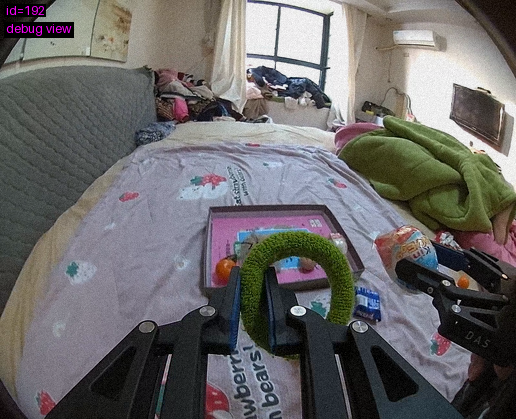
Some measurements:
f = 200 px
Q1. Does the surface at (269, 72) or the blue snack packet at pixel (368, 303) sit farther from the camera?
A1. Comparing how far the surface at (269, 72) and the blue snack packet at pixel (368, 303) are from the camera, the farther is the surface at (269, 72).

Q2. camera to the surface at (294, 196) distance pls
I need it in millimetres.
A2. Measured from the camera, the surface at (294, 196) is 590 mm away.

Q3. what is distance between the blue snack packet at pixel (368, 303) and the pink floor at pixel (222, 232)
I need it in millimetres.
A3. The vector from the blue snack packet at pixel (368, 303) to the pink floor at pixel (222, 232) has a length of 333 mm.

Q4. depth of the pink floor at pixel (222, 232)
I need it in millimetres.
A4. From where the picture was taken, the pink floor at pixel (222, 232) is about 445 mm away.

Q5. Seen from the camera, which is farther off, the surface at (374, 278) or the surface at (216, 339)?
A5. When the surface at (374, 278) and the surface at (216, 339) are compared by camera distance, the farther is the surface at (374, 278).

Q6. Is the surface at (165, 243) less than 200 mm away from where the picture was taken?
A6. no

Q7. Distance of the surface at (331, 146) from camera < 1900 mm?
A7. yes

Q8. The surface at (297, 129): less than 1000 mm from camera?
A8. no

